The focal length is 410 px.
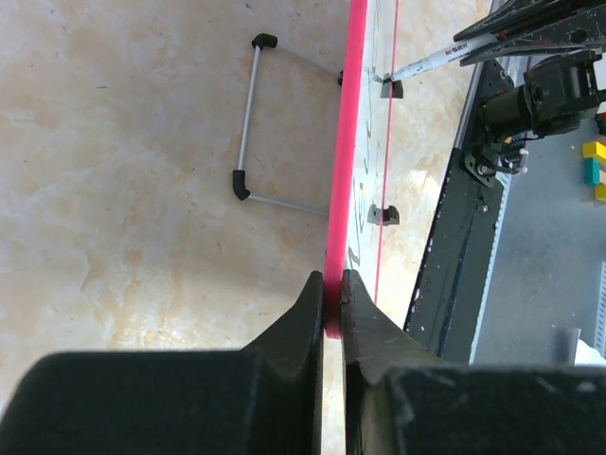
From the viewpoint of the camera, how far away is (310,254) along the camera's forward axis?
391 millimetres

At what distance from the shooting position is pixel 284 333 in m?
0.088

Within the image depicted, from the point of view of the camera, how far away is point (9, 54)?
0.923 ft

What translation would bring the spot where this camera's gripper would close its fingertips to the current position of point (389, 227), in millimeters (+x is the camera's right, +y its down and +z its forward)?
(86, -19, 304)

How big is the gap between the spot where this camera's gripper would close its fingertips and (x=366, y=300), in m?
0.039

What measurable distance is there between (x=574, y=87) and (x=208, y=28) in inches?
15.53

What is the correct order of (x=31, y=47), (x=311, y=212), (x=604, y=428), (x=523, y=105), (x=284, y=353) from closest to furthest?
(x=604, y=428)
(x=284, y=353)
(x=31, y=47)
(x=311, y=212)
(x=523, y=105)

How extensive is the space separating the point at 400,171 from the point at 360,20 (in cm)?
33.8

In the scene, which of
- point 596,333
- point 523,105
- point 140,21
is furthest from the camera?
point 596,333

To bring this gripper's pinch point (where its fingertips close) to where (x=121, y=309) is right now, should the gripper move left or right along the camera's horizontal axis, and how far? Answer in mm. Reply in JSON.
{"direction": "left", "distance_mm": 140}

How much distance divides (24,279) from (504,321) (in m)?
0.547

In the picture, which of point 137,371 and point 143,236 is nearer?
point 137,371

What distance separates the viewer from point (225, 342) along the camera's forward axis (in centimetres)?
34.0

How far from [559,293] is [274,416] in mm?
748

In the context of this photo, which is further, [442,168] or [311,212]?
[442,168]

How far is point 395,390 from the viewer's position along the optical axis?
0.034 meters

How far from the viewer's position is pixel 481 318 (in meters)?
0.523

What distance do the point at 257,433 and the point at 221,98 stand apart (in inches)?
14.01

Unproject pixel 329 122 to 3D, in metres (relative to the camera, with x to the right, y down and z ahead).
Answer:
(0.029, -0.108, 0.420)

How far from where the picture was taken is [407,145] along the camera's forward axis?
481 mm

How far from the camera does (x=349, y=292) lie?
11.8 cm

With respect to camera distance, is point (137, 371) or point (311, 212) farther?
point (311, 212)

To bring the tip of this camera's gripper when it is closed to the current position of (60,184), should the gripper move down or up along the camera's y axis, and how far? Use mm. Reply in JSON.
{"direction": "up", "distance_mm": 49}

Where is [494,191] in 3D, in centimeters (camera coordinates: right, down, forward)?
(27.7, -5.2, 56.7)

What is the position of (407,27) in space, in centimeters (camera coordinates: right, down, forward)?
(13.2, -25.2, 50.4)

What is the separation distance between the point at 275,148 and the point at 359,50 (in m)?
0.243

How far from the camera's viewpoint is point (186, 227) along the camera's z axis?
1.088 ft
